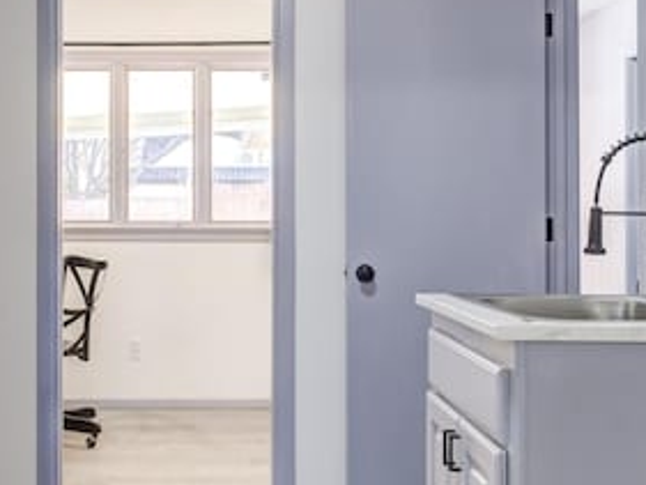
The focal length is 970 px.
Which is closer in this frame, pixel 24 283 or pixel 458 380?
pixel 458 380

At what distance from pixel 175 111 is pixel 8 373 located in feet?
8.79

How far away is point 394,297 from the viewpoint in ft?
12.0

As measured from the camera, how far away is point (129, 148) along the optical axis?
5.86 metres

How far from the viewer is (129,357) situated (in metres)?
5.75

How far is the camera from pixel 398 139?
11.8 feet

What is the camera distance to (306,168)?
12.1 ft

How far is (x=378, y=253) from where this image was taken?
363cm

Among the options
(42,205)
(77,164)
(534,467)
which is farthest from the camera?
(77,164)

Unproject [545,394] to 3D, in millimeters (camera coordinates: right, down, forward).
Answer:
(439, 302, 2031)

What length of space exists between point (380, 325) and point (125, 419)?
2368 millimetres

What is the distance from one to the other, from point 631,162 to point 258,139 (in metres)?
3.04

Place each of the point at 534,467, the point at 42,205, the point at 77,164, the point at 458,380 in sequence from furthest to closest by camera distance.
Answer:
the point at 77,164 > the point at 42,205 > the point at 458,380 > the point at 534,467

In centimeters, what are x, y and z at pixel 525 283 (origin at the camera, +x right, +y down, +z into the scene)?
(72, 15, 366)

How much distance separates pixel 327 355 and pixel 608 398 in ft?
5.83

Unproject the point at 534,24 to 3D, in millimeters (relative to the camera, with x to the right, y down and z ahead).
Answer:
(761, -799, 3637)

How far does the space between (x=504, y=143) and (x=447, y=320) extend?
1.23 metres

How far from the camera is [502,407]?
209 cm

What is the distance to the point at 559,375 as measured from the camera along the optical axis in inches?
80.0

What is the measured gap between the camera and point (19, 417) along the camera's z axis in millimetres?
3589

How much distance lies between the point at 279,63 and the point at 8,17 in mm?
1049

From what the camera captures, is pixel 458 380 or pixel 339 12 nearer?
pixel 458 380

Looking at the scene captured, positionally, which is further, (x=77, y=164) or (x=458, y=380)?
(x=77, y=164)
